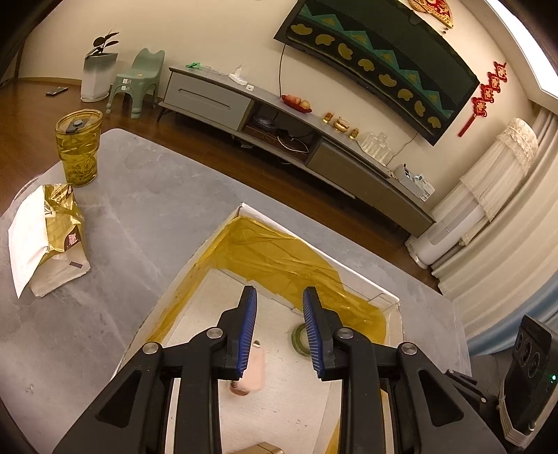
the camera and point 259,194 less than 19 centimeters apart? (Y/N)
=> N.
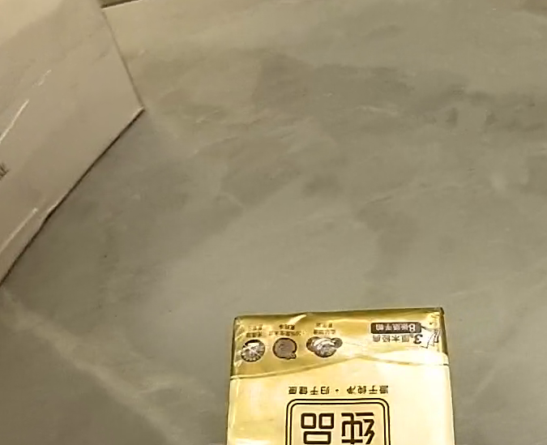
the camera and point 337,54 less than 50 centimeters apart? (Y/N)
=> Y.
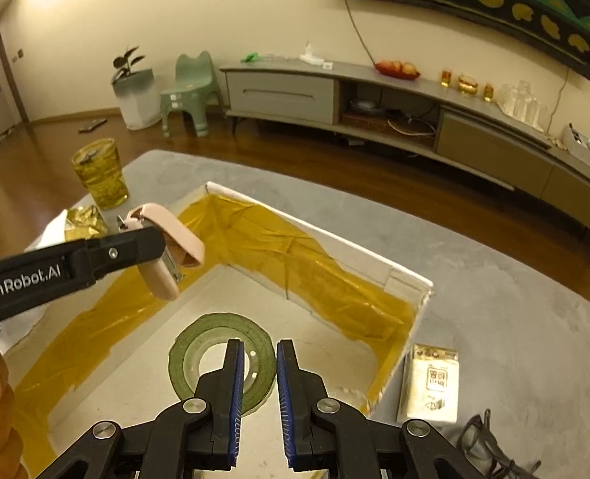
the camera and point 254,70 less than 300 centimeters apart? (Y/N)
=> Y.
